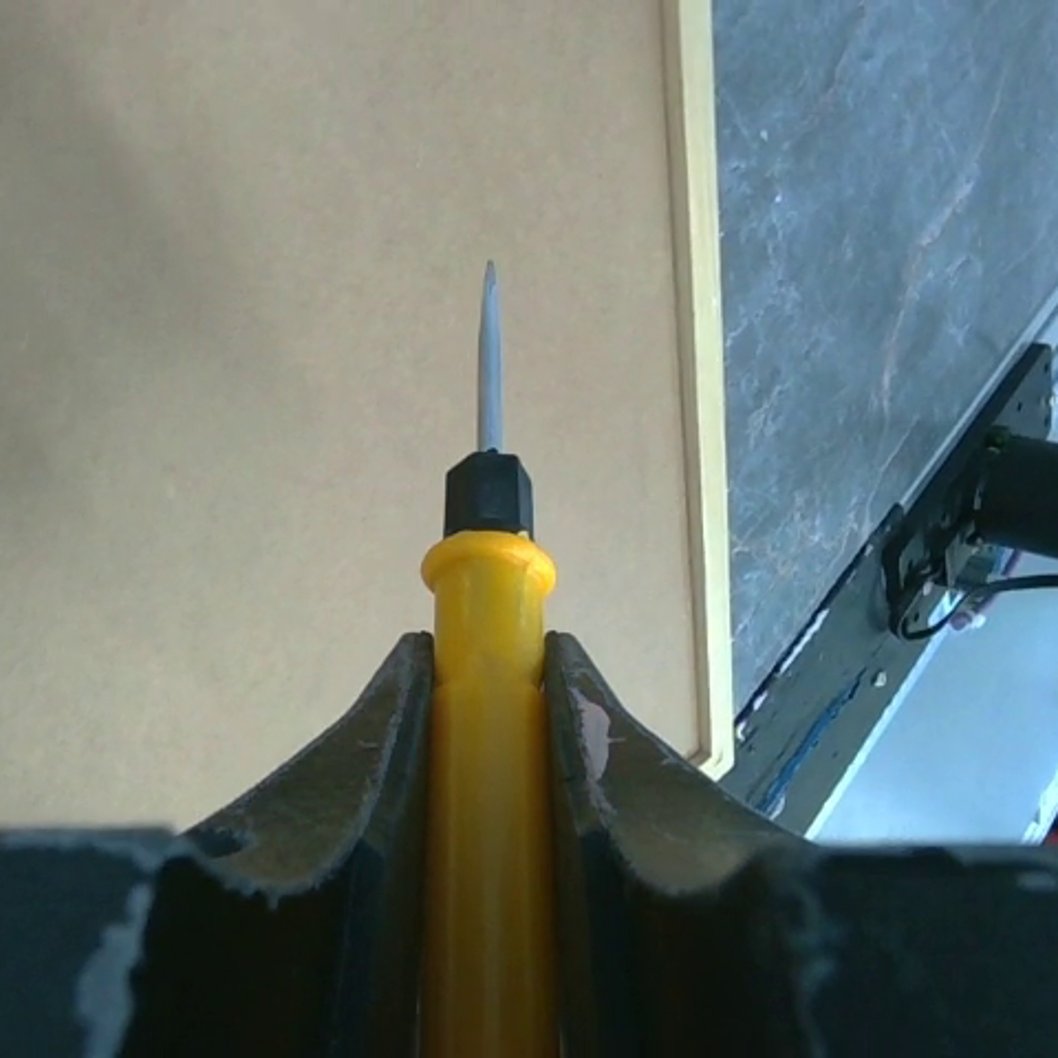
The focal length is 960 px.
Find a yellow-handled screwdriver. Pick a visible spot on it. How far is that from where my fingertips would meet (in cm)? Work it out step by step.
Where the fingertips would meet: pixel (490, 651), depth ≈ 14.9 cm
Yellow-handled screwdriver: pixel (490, 979), depth ≈ 9.6 cm
Ahead = object depth - fingertip depth = 9.6 - 14.9 = -5.3 cm
Right of the fingertips ≈ 0.1 cm
Down from the fingertips ≈ 2.7 cm
Straight-line distance = sqrt(ahead^2 + right^2 + down^2) = sqrt((-5.3)^2 + 0.1^2 + 2.7^2) = 5.9 cm
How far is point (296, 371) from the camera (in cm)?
21.9
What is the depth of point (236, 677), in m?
0.229
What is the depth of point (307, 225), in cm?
21.2
